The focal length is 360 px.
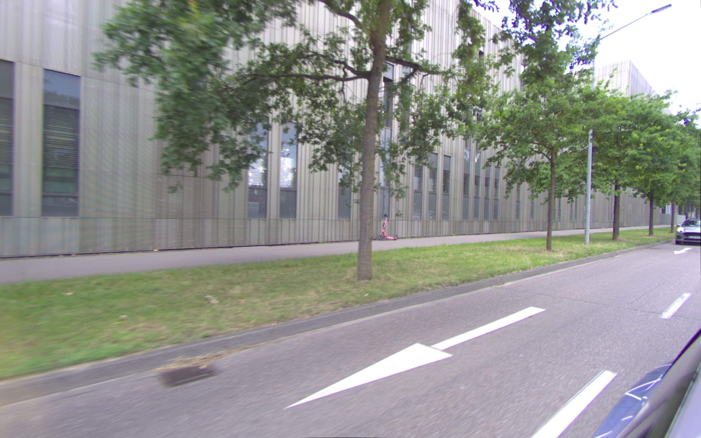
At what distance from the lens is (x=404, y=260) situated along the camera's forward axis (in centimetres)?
1066

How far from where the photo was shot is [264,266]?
9116 mm

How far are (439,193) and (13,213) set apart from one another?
17.9m

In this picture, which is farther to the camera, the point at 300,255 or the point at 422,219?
the point at 422,219

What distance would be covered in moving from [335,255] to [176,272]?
441cm

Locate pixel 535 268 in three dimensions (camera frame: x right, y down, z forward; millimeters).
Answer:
(5049, 1386, 9664)

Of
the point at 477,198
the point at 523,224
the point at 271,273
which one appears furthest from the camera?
the point at 523,224

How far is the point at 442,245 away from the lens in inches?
579

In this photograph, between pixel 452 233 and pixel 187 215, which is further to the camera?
pixel 452 233

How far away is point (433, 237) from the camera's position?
19.2m

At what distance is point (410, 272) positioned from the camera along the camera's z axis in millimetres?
8394

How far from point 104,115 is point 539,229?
3019cm

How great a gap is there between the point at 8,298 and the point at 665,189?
33.7 metres

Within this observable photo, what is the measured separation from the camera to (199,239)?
39.0ft

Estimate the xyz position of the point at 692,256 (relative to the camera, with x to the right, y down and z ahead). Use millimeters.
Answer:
(13892, 1584, 14506)

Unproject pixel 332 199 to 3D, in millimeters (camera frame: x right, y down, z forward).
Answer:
(-580, -650, 15535)

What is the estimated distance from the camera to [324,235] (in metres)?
15.3

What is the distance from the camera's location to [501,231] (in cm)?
2540

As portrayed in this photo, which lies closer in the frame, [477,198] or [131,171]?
[131,171]

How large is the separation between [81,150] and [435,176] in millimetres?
16298

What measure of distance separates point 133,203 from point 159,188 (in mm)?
819

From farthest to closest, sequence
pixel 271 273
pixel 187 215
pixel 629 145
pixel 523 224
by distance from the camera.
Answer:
pixel 523 224 > pixel 629 145 > pixel 187 215 > pixel 271 273

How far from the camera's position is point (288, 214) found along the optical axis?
46.5ft
